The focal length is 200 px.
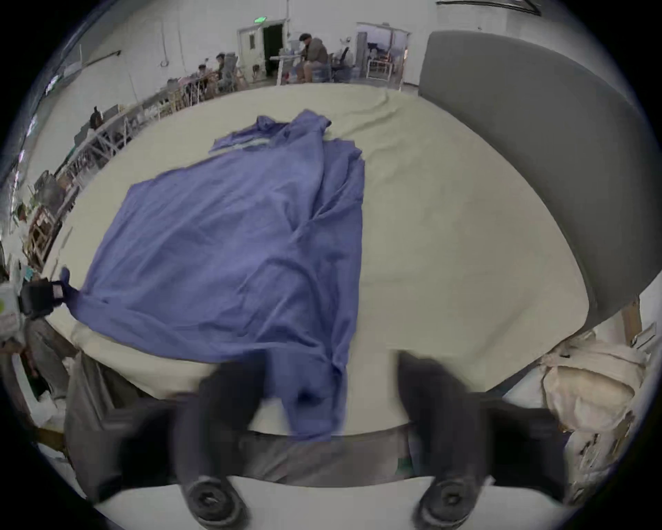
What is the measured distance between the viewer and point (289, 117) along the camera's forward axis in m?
0.44

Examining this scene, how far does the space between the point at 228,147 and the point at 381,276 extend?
1.398ft

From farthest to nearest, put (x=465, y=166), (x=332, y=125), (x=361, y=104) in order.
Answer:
1. (x=361, y=104)
2. (x=332, y=125)
3. (x=465, y=166)

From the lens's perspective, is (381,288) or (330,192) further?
(330,192)

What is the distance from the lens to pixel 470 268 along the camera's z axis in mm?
209

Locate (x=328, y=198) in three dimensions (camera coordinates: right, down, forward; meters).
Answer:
(-0.003, -0.088, 0.250)

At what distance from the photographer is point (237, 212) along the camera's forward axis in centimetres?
24.0

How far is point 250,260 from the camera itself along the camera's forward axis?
0.21 metres

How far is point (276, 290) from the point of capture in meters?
0.19

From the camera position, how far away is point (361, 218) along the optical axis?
240 millimetres

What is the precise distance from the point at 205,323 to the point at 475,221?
38.4 centimetres

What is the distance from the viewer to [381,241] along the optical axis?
221 mm

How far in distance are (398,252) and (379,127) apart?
385 mm

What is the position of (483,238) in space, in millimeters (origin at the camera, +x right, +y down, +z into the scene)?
(224, -39, 229)

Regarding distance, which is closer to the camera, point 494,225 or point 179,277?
point 179,277

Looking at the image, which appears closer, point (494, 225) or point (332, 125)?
point (494, 225)

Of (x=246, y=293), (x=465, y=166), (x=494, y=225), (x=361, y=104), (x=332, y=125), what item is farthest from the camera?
(x=361, y=104)

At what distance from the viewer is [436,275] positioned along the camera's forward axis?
0.21m

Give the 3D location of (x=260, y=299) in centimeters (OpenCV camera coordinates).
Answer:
(-7.1, 3.4, 18.6)

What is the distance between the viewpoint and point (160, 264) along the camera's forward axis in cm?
19.5

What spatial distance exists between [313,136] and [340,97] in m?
0.52

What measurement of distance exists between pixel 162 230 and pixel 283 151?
245 mm

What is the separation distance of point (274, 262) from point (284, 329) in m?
0.07
